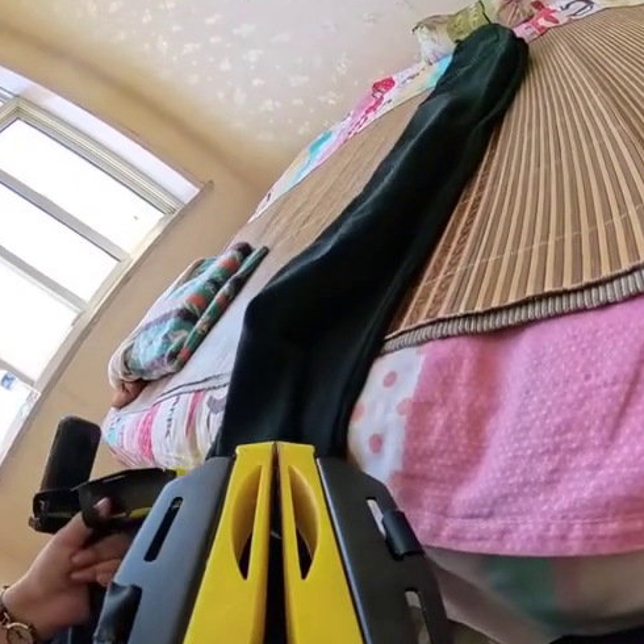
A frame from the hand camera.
the surface at (1, 425) distance to camera (cm) = 165.7
pixel of the bed = (557, 446)
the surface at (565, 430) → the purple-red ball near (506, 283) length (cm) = Can't see any purple-red ball
3D distance between the surface at (96, 325) and the surface at (572, 379) (cm) = 238.8
